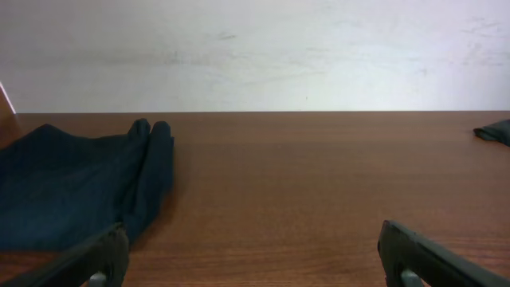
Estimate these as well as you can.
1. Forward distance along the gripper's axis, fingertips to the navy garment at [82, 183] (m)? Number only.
0.181
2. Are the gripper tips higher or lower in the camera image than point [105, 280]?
higher
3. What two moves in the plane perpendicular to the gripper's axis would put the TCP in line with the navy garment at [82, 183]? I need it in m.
left by 0.205, down by 0.104
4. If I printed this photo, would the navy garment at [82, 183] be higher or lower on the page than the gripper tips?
higher
